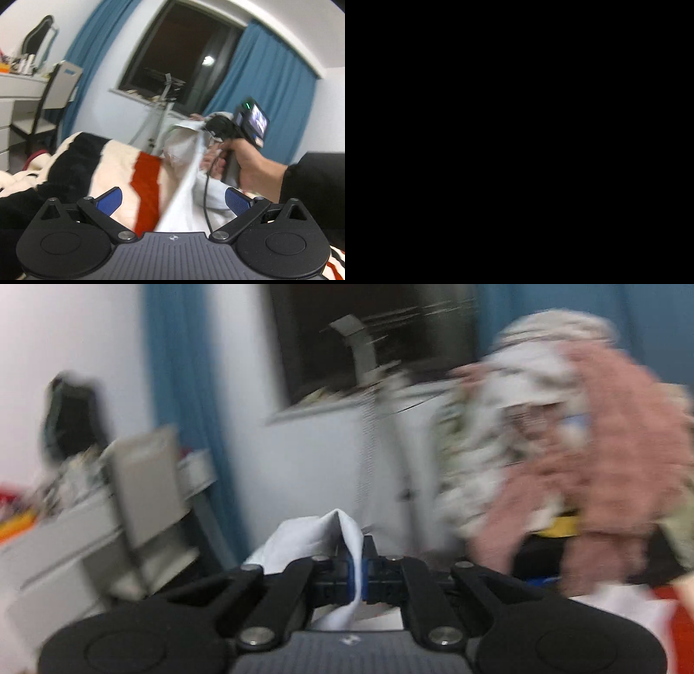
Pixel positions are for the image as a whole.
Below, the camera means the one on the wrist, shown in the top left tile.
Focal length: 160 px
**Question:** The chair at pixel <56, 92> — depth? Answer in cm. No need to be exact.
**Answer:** 83 cm

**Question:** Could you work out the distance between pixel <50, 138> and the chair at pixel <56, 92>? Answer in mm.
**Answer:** 528 mm

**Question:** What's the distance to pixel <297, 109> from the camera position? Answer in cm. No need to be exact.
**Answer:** 166 cm

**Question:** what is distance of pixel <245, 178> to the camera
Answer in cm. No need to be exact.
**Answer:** 26 cm

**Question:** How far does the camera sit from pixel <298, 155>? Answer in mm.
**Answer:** 1757 mm

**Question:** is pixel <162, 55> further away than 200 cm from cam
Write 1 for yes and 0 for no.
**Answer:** 0

